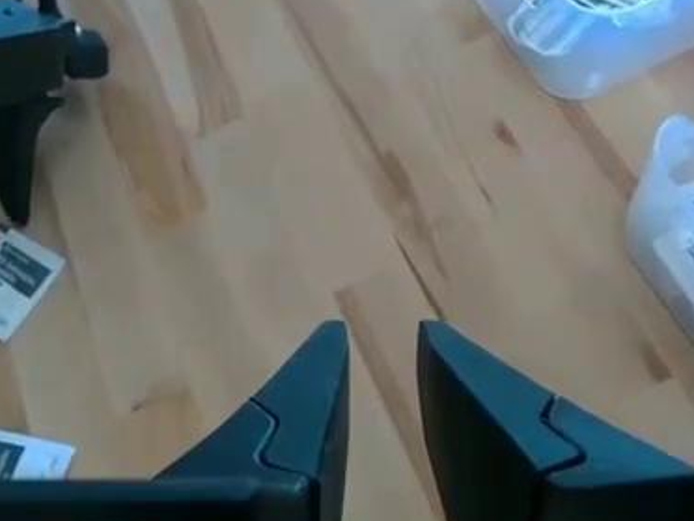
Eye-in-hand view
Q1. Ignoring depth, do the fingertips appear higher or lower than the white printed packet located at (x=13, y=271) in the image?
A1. lower

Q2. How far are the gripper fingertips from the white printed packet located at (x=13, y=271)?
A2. 31.6 cm

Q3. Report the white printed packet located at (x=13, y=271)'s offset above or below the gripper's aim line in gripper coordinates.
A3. down 8.2 cm

